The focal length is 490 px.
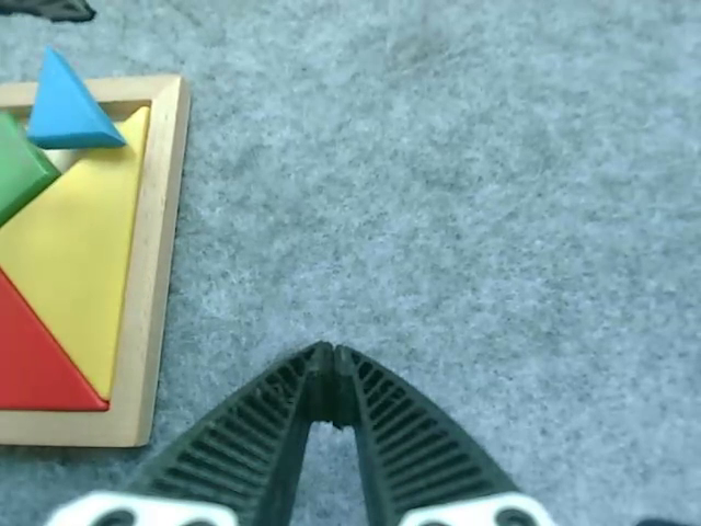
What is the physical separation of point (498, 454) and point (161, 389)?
9.9 cm

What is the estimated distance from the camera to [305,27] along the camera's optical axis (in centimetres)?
17.6

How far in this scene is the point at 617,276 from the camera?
0.469 ft

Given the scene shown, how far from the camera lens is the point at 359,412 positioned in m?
0.103

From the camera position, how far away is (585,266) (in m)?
0.145

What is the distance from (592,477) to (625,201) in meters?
0.079

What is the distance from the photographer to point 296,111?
0.549ft

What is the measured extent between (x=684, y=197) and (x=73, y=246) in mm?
184

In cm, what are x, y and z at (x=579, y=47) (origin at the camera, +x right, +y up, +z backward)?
(7.1, 7.1, -16.3)

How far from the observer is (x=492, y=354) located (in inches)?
5.58

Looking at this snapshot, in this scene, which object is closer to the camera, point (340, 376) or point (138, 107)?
point (340, 376)

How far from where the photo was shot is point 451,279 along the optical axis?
14.8cm

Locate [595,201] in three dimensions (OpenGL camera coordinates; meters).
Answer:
(0.070, 0.019, -0.149)

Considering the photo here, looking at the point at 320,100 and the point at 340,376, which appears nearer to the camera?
the point at 340,376

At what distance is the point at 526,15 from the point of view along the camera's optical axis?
0.169 metres

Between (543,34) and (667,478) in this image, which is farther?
(543,34)

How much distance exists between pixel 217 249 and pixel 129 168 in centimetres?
3.8
